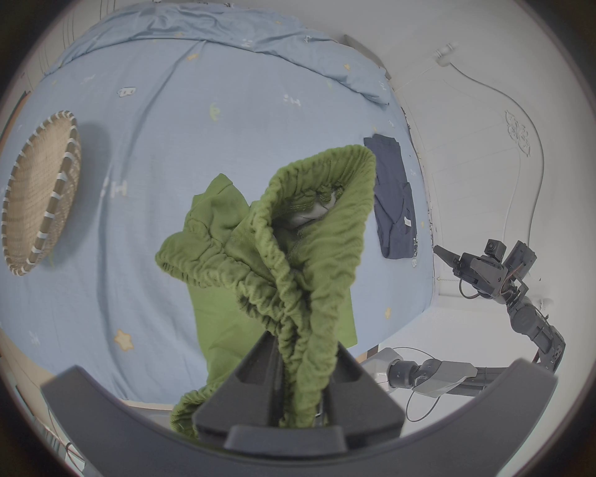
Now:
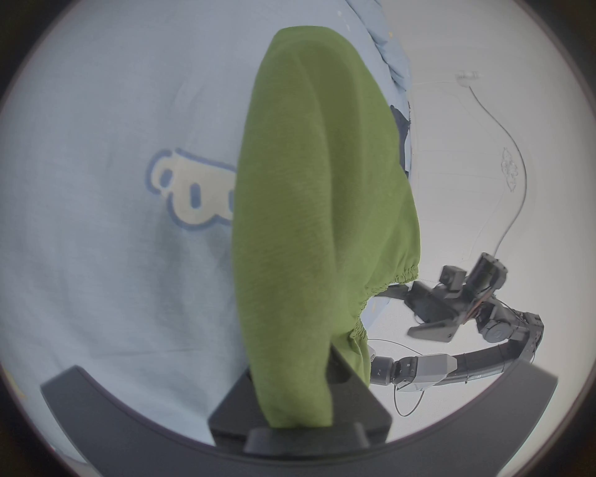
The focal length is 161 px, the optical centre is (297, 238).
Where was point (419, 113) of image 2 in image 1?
[415, 112]
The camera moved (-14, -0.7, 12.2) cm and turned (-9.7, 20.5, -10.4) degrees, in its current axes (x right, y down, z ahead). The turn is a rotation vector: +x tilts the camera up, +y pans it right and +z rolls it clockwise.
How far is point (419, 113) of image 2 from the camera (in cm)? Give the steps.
Same point in image 1: (415, 112)
Lens distortion: too large to triangulate
Estimated depth: about 64.7 cm
